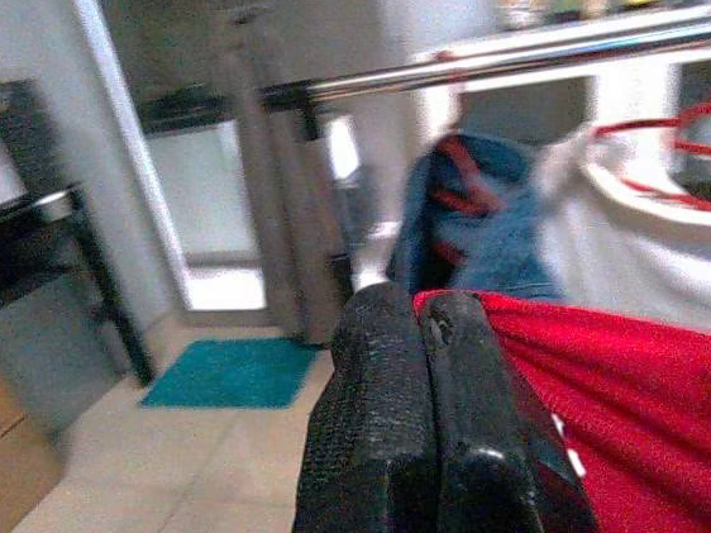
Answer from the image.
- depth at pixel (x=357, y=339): 7.4cm
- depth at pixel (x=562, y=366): 10.1cm
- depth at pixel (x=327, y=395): 7.0cm
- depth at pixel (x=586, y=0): 106.9cm
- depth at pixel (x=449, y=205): 48.5cm
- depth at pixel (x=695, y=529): 9.2cm
